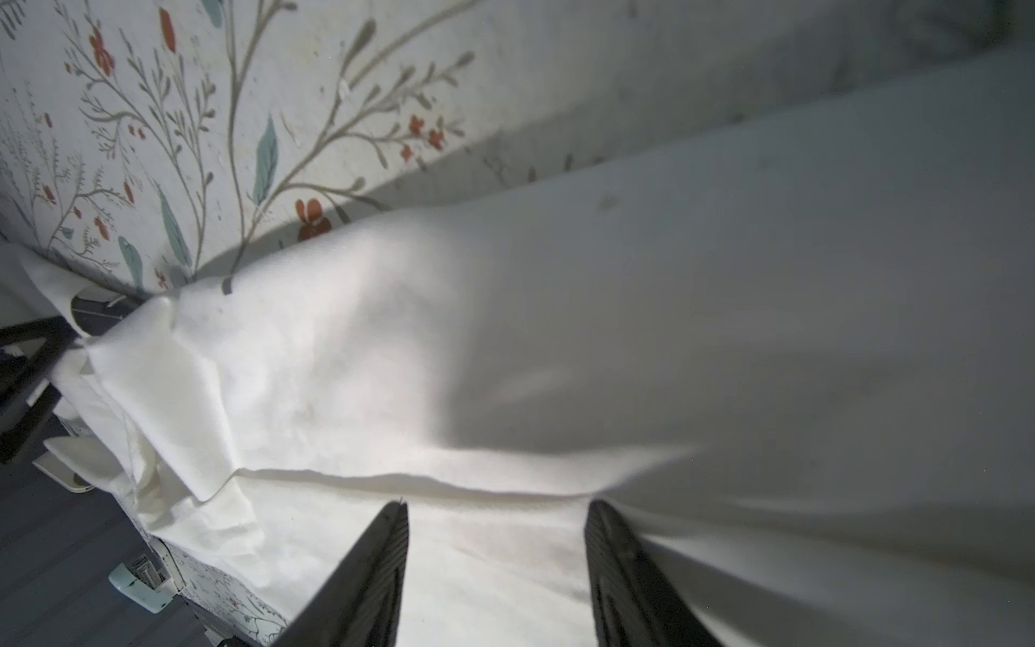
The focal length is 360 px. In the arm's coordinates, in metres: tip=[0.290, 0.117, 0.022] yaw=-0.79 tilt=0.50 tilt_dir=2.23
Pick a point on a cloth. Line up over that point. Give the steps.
Cloth: pixel (806, 400)
Where the gripper would land: (516, 485)
Gap right in the image ≈ 0.055 m
Gap up in the image ≈ 0.046 m
Image right, in the arm's axes = (cos(yaw), sin(yaw)) = (cos(-0.79), sin(-0.79)) = (0.704, -0.710)
Image up, in the arm's axes = (-sin(yaw), cos(yaw)) = (0.710, 0.704)
Move = gap right × image right + gap up × image up = 0.055 × (0.704, -0.710) + 0.046 × (0.710, 0.704) = (0.071, -0.007) m
Target = tip + move = (0.290, 0.117) + (0.071, -0.007) = (0.361, 0.110) m
Distance to move = √(0.071² + (-0.007)²) = 0.071 m
Lined up before moving (within 0.02 m)? 0.071 ≥ 0.02, so no
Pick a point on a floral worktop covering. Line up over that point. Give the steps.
Floral worktop covering: pixel (210, 129)
Where the gripper would land: (516, 485)
Gap right in the image ≈ -0.111 m
Gap up in the image ≈ 0.089 m
Image right, in the arm's axes = (cos(yaw), sin(yaw)) = (cos(-0.79), sin(-0.79)) = (0.704, -0.710)
Image up, in the arm's axes = (-sin(yaw), cos(yaw)) = (0.710, 0.704)
Move = gap right × image right + gap up × image up = -0.111 × (0.704, -0.710) + 0.089 × (0.710, 0.704) = (-0.015, 0.141) m
Target = tip + move = (0.290, 0.117) + (-0.015, 0.141) = (0.275, 0.258) m
Distance to move = √((-0.015)² + 0.141²) = 0.142 m
Lined up before moving (within 0.02 m)? 0.142 ≥ 0.02, so no
